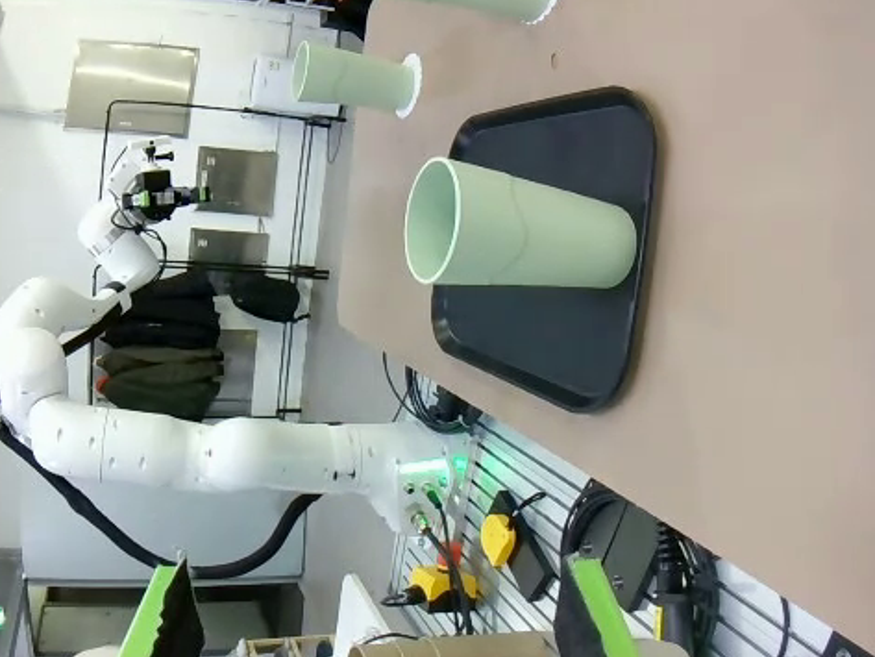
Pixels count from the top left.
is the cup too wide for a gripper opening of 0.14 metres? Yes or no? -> no
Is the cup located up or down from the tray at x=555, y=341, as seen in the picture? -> up
